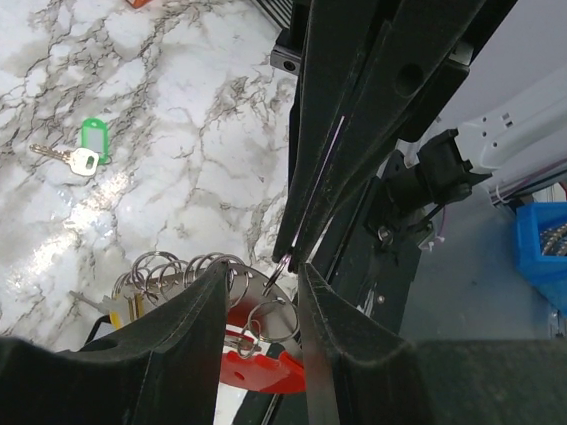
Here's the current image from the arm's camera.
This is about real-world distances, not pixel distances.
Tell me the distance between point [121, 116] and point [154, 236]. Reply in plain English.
Best guess: 13.0 cm.
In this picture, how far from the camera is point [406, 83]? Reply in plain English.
That's 12.2 cm.
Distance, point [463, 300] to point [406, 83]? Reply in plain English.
Approximately 60.5 cm.
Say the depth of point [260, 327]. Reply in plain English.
18.0 cm.
